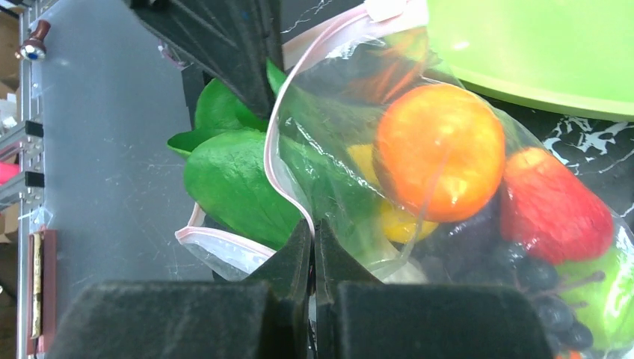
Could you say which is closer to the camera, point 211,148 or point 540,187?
point 211,148

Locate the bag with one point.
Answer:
(448,247)

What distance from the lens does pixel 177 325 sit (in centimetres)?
3.1

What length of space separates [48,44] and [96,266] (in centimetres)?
51.6

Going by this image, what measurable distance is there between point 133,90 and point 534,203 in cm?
59.2

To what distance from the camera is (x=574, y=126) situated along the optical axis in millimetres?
283

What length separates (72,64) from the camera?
0.64 m

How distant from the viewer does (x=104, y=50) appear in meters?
0.60

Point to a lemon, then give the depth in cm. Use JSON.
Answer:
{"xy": [399, 223], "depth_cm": 18.4}

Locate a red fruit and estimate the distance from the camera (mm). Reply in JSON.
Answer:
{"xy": [552, 206], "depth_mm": 193}

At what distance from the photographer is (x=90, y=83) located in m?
0.60

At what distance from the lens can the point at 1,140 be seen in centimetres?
67.5

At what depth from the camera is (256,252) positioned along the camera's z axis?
154mm

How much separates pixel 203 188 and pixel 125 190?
1.466ft

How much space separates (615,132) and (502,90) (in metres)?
0.12

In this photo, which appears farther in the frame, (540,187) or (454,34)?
(454,34)

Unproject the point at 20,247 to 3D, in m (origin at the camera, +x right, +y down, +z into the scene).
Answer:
(-0.580, 0.127, 0.627)

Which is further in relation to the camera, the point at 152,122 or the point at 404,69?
the point at 152,122

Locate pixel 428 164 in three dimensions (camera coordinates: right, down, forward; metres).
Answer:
(0.060, -0.010, 0.175)

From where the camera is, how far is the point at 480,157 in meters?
0.17
